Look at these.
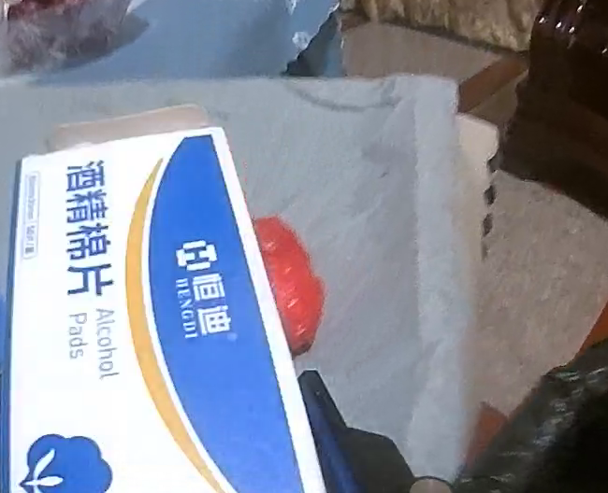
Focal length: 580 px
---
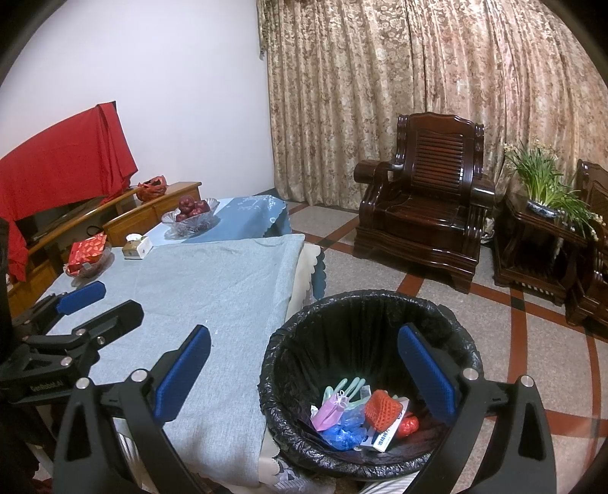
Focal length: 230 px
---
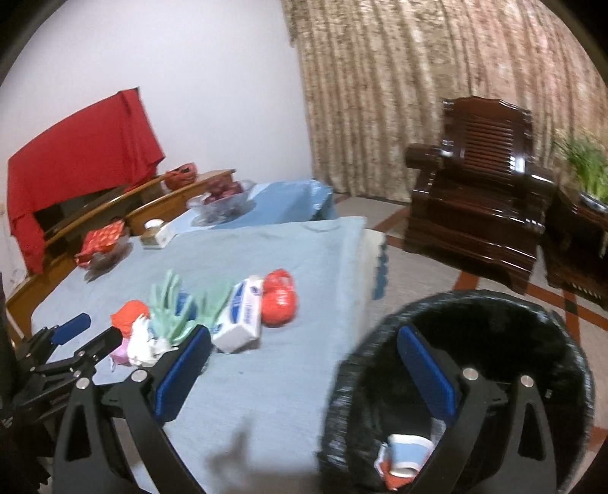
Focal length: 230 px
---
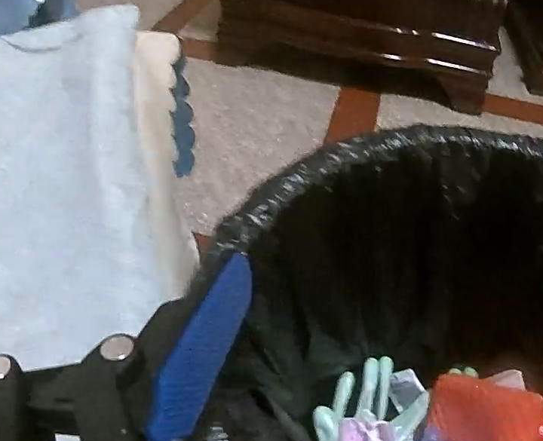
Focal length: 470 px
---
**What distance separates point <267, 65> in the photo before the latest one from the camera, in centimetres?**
Approximately 172.3cm

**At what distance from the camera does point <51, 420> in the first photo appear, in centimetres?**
Approximately 8.9cm

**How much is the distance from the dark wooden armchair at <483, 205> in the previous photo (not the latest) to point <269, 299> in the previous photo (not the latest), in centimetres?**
Approximately 118.2cm

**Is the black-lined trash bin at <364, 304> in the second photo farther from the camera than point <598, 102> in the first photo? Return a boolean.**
False

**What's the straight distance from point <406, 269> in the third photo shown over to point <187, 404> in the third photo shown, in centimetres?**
Approximately 118.3cm

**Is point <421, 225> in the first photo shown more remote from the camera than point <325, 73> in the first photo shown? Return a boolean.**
False

